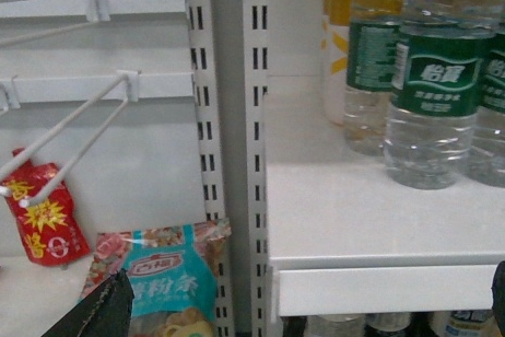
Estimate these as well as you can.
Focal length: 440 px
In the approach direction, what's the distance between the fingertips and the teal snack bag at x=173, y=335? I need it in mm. Roughly 252 millimetres.
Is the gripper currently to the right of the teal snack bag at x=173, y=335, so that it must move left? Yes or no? yes
